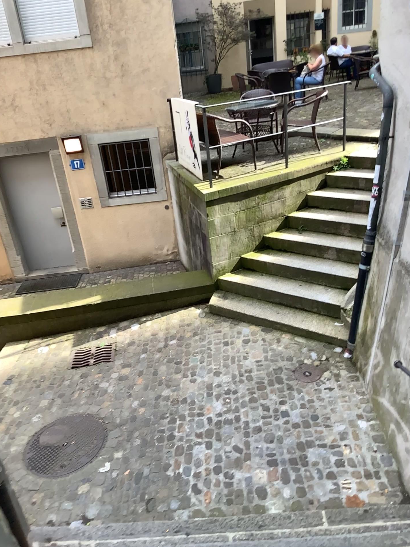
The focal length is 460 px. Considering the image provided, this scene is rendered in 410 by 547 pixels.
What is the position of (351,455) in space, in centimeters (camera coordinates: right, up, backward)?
(111, -138, -349)

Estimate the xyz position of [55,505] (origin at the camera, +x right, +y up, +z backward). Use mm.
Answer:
(-1117, -1737, -3453)

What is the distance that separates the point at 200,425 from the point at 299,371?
44.3 inches

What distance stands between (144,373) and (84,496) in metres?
1.50

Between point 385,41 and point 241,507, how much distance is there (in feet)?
12.2

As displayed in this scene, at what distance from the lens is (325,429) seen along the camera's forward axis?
3755 mm

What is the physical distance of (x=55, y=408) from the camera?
4477 millimetres

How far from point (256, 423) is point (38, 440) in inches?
76.8

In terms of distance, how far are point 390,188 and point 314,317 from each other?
1788mm

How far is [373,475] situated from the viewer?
3311 millimetres

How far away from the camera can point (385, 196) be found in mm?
3794

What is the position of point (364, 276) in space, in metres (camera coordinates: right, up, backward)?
(1.46, -0.03, -4.21)

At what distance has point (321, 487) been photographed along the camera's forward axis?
3.28 meters

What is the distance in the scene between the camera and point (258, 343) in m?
5.00

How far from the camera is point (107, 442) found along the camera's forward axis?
13.1 ft

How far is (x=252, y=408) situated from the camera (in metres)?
4.11

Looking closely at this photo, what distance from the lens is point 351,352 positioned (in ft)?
14.7

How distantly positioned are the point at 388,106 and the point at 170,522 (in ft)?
11.5
